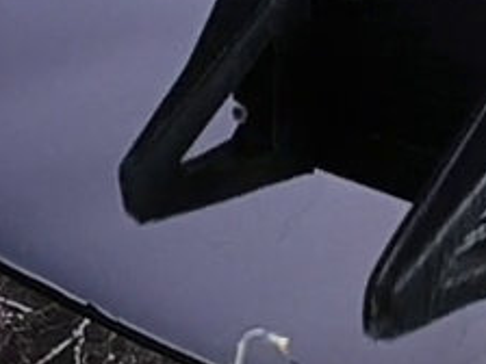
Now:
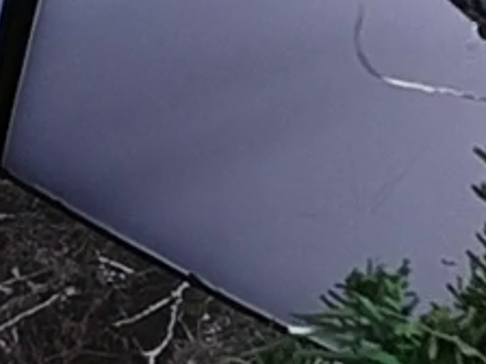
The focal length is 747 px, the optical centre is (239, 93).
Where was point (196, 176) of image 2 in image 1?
[91, 204]
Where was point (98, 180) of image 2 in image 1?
out of view
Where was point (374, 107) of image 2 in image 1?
hidden
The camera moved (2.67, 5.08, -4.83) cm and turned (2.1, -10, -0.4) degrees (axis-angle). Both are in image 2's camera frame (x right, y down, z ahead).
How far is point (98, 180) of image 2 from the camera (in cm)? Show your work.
In image 1: out of view, so can't triangulate
Depth: about 87.1 cm
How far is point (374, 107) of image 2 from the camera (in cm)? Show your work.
In image 1: hidden, so can't triangulate
Depth: about 72.3 cm
